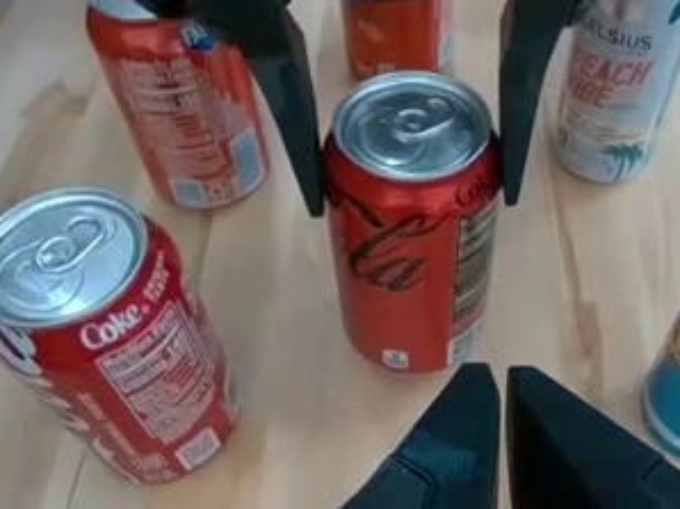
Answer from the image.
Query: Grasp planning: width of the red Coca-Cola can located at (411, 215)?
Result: 5.8 centimetres.
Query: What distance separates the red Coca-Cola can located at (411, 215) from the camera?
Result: 24.2 centimetres.
